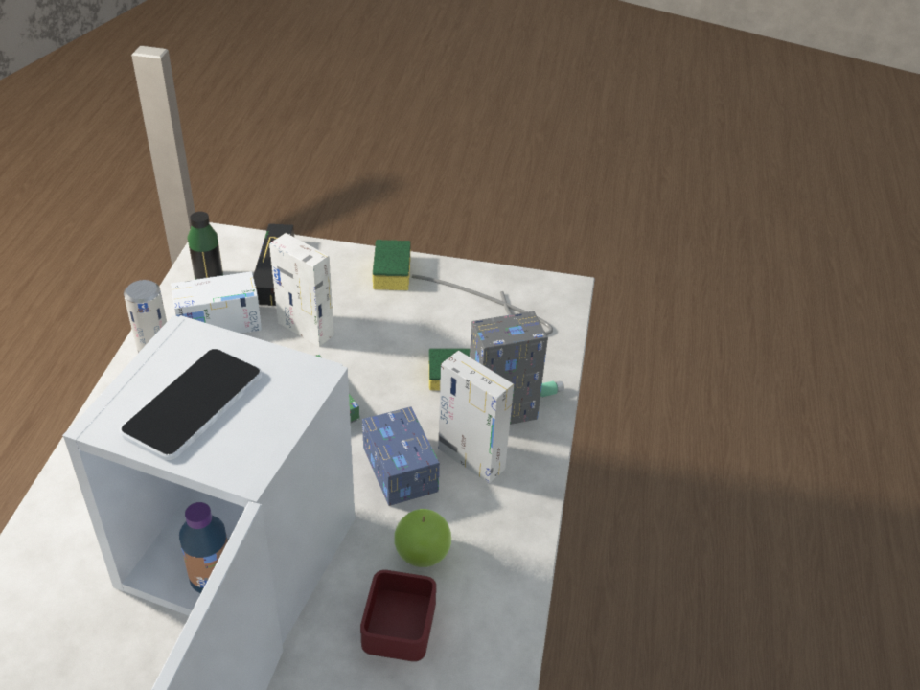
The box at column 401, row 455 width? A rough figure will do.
Close to 0.1 m.

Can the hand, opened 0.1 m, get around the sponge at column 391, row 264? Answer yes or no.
yes

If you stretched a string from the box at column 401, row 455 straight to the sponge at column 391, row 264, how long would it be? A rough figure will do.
It's about 0.5 m.

